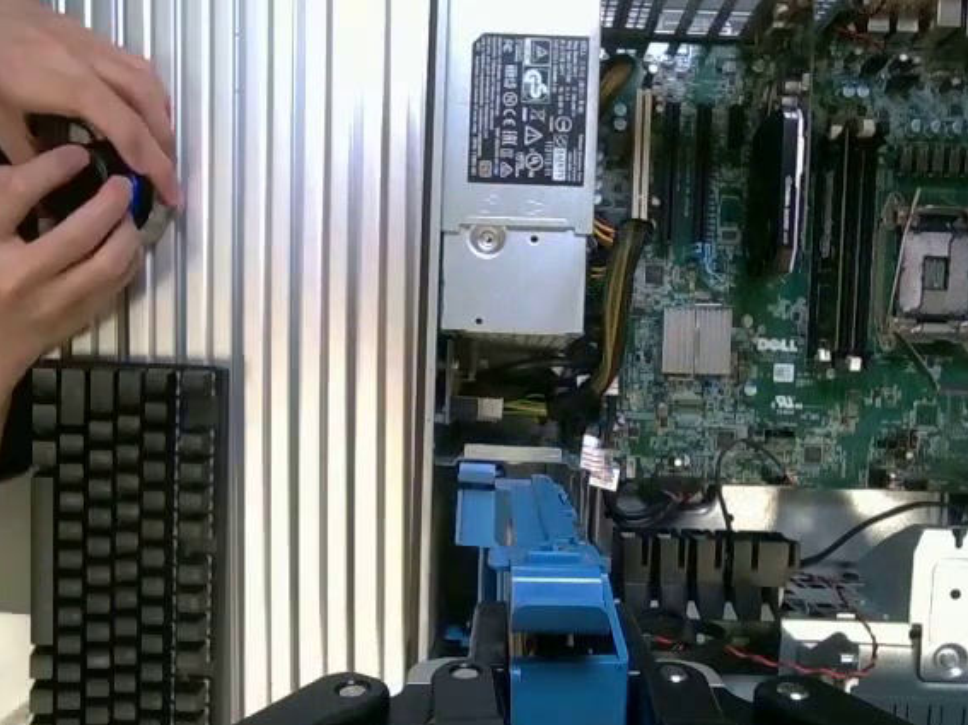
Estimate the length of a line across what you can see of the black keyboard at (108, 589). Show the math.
Physical size ≈ 12.0 cm
Edges: (32, 589), (219, 590)
Size in pixels = √((219 - 32)² + (590 - 589)²) = 187 px
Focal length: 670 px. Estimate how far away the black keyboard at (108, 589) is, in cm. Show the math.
Depth = focal length × physical size / size in pixels = 670 × 12.0 / 187 = 43.0 cm
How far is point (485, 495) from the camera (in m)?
0.31
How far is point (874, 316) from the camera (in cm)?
43.6
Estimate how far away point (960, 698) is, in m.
0.37
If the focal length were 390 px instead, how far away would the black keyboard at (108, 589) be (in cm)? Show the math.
Depth = focal length × physical size / size in pixels = 390 × 12.0 / 187 = 25.0 cm
